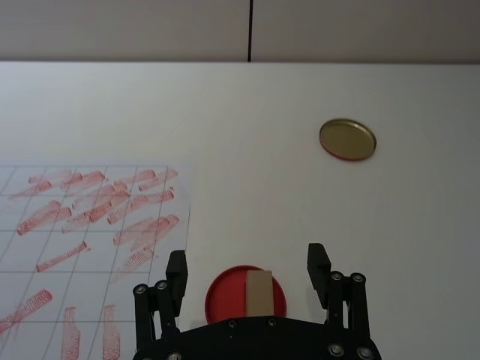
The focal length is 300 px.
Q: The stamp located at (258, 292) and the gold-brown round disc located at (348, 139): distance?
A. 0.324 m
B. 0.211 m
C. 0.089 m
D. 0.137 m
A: B. 0.211 m
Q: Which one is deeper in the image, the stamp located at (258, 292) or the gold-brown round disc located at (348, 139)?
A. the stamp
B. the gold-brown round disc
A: B. the gold-brown round disc
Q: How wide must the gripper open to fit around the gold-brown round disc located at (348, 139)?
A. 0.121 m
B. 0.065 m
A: B. 0.065 m
